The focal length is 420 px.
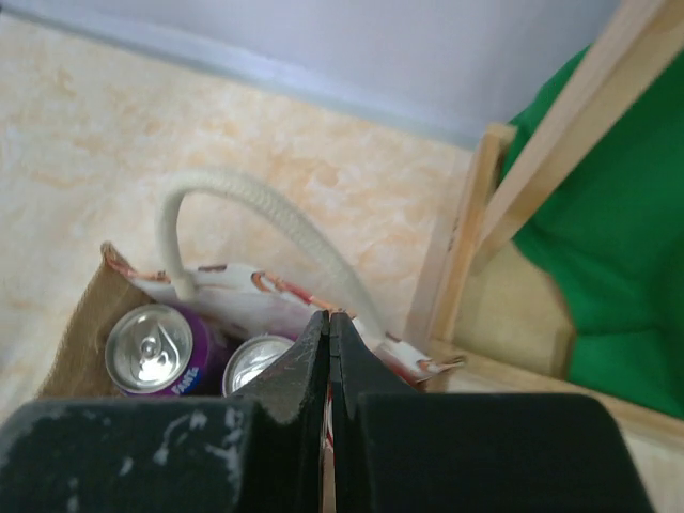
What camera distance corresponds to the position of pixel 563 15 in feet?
1.101

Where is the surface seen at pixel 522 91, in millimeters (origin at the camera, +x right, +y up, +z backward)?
(177, 166, -408)

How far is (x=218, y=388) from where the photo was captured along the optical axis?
29.0cm

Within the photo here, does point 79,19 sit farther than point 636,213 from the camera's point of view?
Yes

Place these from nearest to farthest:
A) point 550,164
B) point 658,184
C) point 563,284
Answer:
point 550,164 → point 658,184 → point 563,284

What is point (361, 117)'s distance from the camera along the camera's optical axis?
0.464 m

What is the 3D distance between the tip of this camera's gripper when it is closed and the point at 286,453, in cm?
10.3

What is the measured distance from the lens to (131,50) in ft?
1.627

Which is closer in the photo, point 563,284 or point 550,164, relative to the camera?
point 550,164

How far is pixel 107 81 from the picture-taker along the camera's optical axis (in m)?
0.477

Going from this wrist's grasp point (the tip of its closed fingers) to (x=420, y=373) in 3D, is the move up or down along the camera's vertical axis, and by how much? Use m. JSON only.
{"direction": "down", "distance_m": 0.043}

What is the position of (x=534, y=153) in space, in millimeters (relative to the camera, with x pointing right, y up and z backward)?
(116, 64, -250)

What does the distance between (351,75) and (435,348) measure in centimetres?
31.4

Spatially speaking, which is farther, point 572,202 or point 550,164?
point 572,202

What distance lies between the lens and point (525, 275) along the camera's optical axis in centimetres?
39.1

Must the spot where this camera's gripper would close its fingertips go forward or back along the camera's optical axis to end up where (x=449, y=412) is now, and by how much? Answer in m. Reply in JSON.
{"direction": "back", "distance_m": 0.115}

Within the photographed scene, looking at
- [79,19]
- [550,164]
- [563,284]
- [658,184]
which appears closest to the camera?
[550,164]

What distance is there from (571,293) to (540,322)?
1.44 inches

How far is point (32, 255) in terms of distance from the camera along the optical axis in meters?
0.399

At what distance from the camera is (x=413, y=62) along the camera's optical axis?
42.3 cm

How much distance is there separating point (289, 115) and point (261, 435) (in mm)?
466

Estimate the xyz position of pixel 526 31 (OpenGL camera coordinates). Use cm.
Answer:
(15.9, 19.6, -35.6)

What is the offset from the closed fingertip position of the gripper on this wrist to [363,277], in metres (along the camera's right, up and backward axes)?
(0.024, 0.004, -0.246)

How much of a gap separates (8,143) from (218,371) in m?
0.376

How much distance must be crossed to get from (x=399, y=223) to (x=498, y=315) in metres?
0.127

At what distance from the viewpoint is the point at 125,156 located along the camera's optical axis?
0.441 meters

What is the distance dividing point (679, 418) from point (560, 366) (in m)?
0.085
